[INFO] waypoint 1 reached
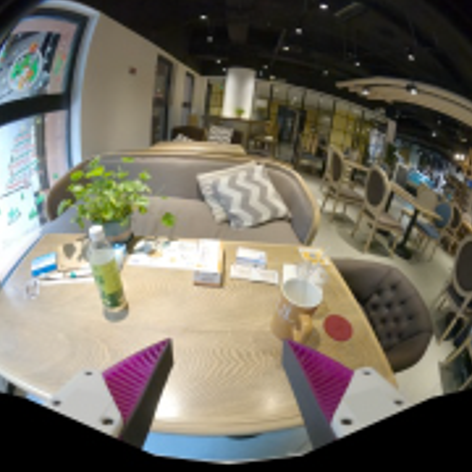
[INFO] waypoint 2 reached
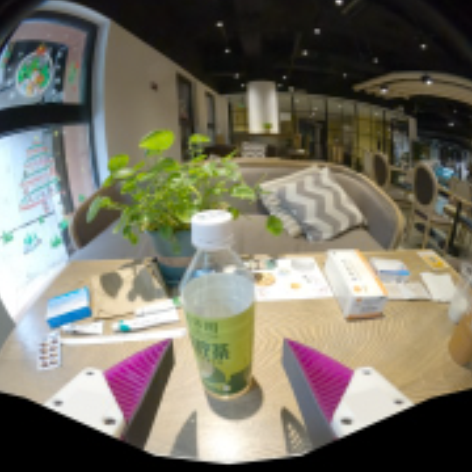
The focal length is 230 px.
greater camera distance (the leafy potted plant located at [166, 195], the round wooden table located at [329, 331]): the leafy potted plant
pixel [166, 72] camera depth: 2387 mm
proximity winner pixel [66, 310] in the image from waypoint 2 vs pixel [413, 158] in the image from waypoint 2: pixel [66, 310] in the image from waypoint 2
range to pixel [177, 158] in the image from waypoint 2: 3118 mm
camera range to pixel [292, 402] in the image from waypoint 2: 213 mm
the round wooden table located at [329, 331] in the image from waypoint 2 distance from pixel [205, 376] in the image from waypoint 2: 211 mm
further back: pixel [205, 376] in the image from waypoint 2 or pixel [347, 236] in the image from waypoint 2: pixel [347, 236] in the image from waypoint 2
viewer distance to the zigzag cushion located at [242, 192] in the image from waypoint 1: 1427 mm
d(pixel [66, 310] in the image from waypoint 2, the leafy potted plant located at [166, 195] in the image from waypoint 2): 284 mm
